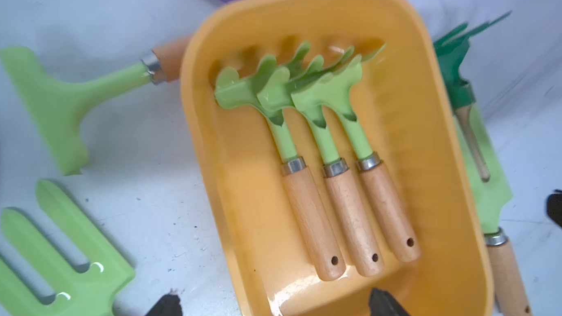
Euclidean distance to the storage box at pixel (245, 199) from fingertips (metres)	0.115
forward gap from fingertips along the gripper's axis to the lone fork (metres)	0.069
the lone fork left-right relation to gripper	left
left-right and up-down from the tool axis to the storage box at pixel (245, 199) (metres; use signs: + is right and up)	[-0.015, -0.039]
